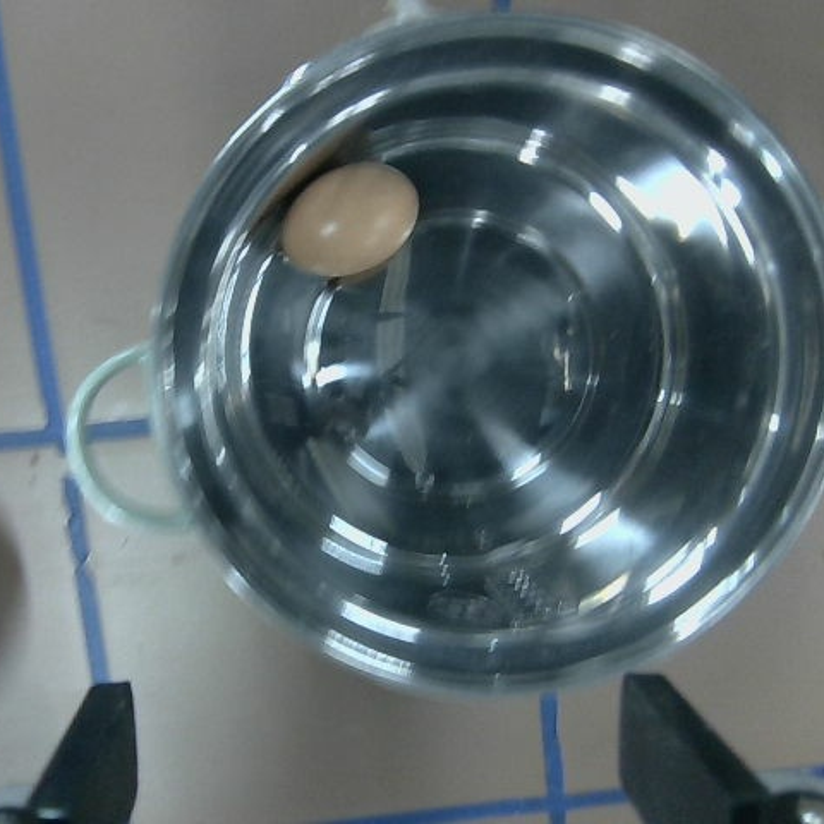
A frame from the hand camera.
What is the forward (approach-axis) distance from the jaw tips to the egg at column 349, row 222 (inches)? About 6.9 inches.
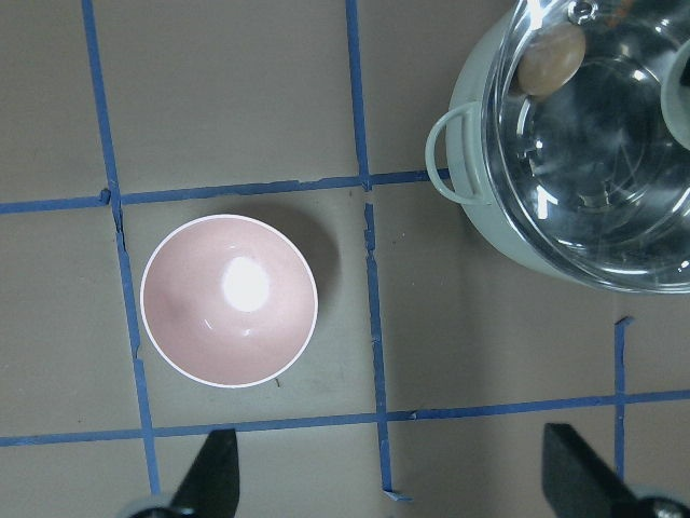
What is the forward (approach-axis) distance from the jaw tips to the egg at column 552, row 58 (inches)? About 9.8 inches.
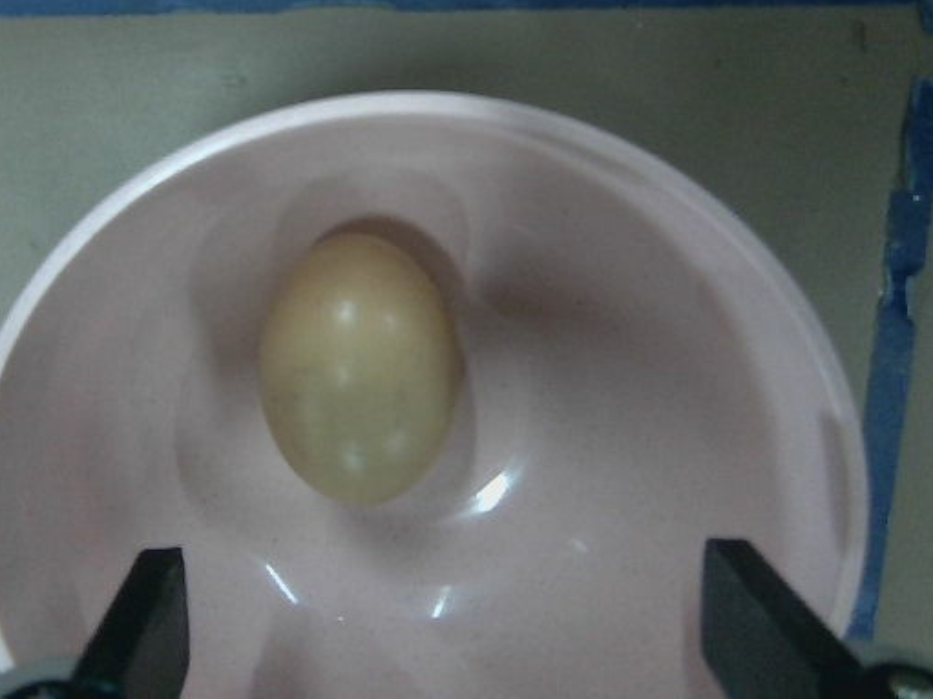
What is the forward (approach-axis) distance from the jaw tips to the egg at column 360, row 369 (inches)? About 0.5 inches.
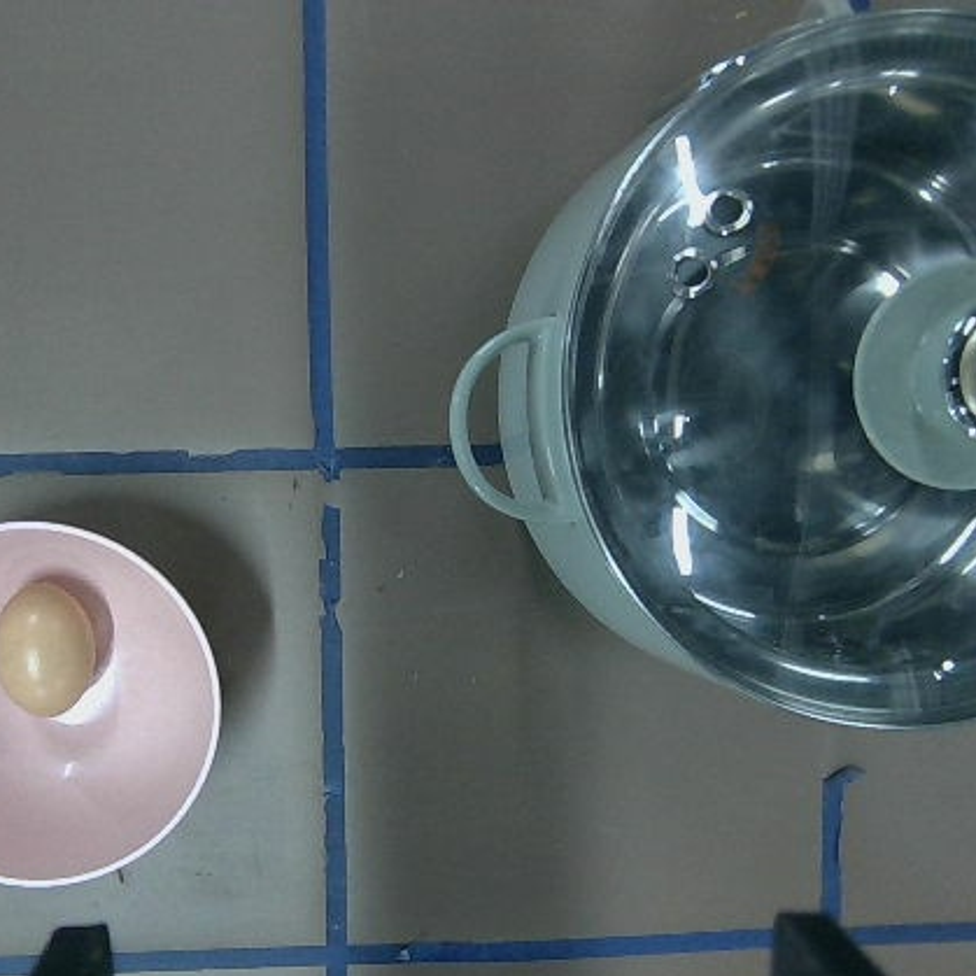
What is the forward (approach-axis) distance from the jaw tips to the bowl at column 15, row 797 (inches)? About 12.0 inches.
